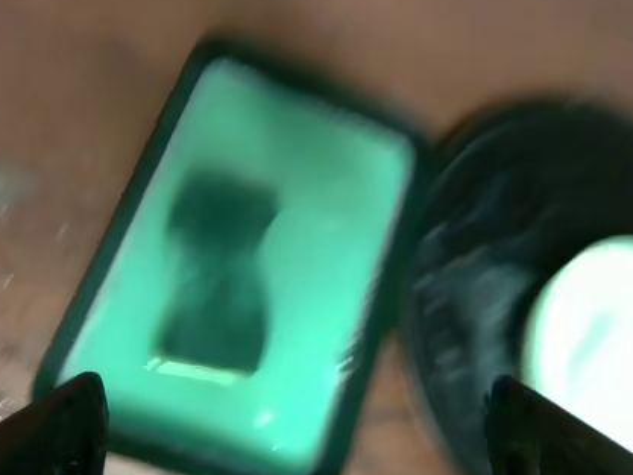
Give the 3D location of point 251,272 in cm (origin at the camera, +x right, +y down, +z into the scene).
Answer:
(-4.5, 2.4, 33.8)

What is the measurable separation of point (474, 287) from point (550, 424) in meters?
0.323

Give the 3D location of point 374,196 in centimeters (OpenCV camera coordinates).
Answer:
(4.3, -3.1, 37.3)

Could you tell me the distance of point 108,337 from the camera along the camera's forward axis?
307 mm

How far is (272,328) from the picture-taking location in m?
0.336

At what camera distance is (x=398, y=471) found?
351 millimetres

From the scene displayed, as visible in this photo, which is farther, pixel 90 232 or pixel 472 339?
pixel 472 339

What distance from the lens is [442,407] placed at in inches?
14.27

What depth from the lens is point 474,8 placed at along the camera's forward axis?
43.3 centimetres

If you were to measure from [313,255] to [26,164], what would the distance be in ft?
0.659

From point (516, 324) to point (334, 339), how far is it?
0.150 meters

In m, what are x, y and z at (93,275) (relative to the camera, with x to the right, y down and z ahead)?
(-0.144, 0.024, 0.312)

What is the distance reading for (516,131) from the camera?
416 millimetres

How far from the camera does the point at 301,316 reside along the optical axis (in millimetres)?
343

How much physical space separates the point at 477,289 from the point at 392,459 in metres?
0.140

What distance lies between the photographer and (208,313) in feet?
1.067

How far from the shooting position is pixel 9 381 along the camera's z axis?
0.291m

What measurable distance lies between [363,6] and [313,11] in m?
0.044

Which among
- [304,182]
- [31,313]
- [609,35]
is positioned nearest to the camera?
[31,313]

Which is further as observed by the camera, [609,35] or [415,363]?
[609,35]

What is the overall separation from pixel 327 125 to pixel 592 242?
0.247 metres

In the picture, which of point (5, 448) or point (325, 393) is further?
point (325, 393)

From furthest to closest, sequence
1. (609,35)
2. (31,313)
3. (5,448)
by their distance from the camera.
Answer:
1. (609,35)
2. (31,313)
3. (5,448)
